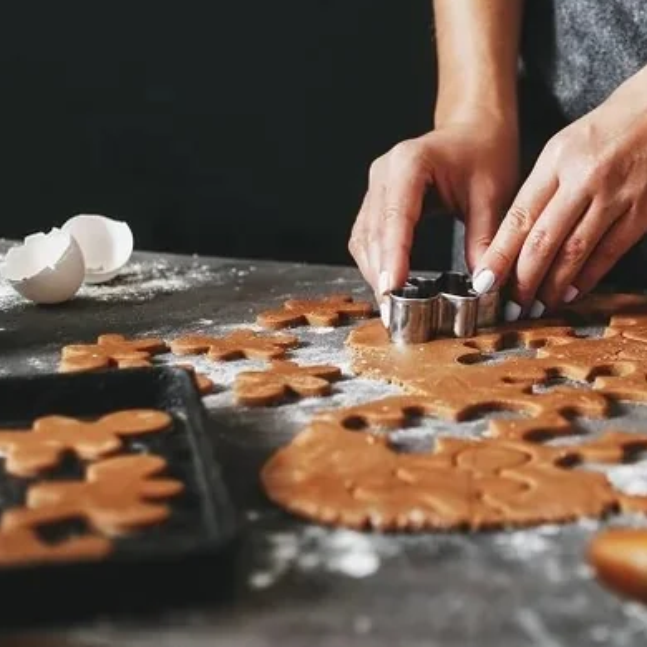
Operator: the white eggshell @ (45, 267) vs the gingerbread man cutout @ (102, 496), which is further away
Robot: The white eggshell, by depth.
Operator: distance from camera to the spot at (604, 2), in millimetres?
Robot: 1386 millimetres, roughly.
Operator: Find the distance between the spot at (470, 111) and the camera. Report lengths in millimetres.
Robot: 1334 millimetres, roughly.
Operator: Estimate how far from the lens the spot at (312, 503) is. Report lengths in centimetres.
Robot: Maybe 88.8 centimetres.
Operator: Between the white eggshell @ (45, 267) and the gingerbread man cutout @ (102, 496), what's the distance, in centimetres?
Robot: I get 39.2 centimetres.
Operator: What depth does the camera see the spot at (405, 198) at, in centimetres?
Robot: Close to 123.2 centimetres.
